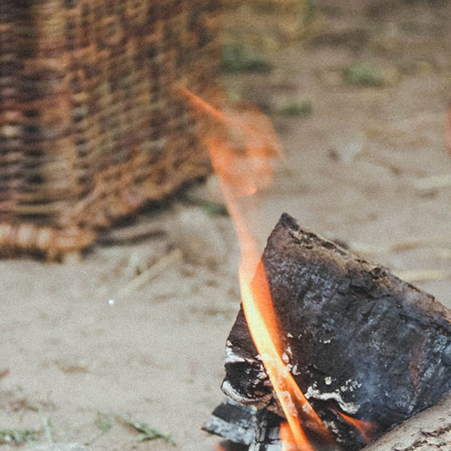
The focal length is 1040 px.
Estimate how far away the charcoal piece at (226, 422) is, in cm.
252.0
